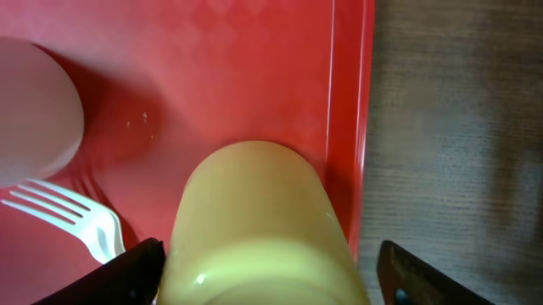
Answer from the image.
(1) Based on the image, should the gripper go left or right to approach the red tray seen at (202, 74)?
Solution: left
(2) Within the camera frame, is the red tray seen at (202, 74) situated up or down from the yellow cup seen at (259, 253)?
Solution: up
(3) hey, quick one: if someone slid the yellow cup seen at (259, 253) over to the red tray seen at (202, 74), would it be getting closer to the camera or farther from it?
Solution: farther
